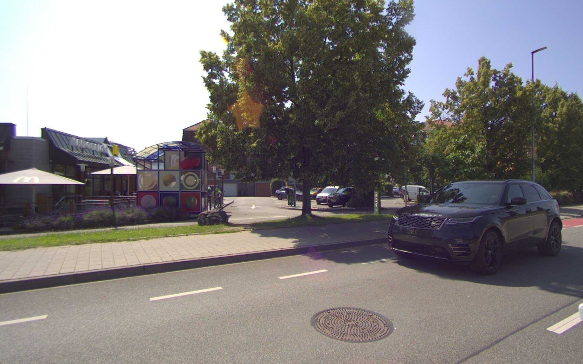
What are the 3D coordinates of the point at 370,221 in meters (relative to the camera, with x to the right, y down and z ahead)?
(2.89, 1.41, 11.43)

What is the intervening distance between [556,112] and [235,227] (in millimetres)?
30920

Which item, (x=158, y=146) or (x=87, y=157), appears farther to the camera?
(x=87, y=157)

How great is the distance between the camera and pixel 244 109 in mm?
10089

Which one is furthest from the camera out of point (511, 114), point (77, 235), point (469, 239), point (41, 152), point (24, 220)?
point (511, 114)

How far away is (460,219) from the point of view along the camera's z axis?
5.60 m

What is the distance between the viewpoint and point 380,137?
12.0 m

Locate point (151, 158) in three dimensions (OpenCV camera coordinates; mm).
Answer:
(-9377, -1498, 20883)

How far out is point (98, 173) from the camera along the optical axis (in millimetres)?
27006

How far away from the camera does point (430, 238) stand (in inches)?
231

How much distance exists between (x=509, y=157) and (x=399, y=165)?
47.0ft

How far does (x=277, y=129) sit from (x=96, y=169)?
16855 millimetres

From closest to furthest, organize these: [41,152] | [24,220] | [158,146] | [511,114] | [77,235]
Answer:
[77,235] → [24,220] → [158,146] → [41,152] → [511,114]

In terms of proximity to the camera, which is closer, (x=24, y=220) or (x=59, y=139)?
(x=24, y=220)

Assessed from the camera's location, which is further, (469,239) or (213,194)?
(213,194)

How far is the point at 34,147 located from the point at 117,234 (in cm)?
1659

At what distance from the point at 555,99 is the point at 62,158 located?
131ft

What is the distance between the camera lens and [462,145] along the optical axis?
2117cm

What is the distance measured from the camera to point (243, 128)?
12.5 metres

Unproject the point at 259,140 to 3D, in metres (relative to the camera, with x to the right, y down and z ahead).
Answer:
(-1.09, -1.34, 10.57)

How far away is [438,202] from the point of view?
6.02 meters

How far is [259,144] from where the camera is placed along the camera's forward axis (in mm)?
10573

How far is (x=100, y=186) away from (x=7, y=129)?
28.9 ft
